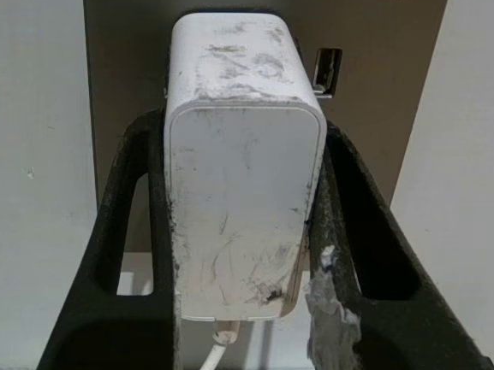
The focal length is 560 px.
Test: the adapter width greater than 0.07 m?
no
What's the physical length of the adapter?
0.070 m
Guess how far the adapter is from the lens.
0.107 m
From this vantage point, how far off is the grey wall socket?
0.133 m
